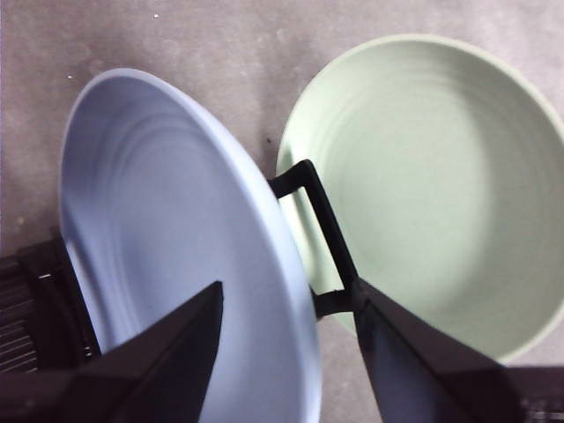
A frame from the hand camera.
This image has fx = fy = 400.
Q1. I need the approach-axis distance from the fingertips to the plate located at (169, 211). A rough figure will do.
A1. 7 centimetres

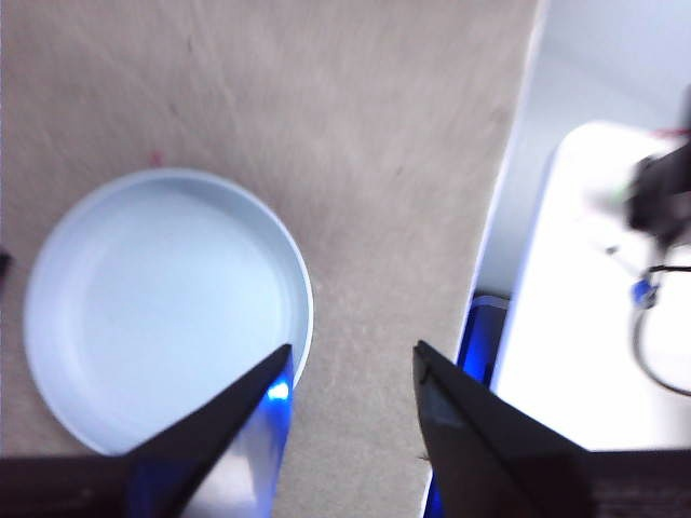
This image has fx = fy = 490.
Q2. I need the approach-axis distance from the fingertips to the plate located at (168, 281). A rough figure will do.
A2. 22 centimetres

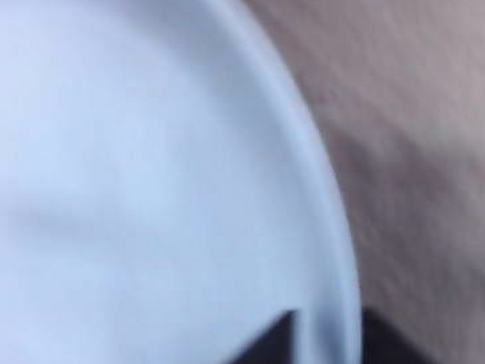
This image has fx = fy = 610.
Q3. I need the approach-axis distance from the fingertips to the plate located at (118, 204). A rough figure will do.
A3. 4 centimetres

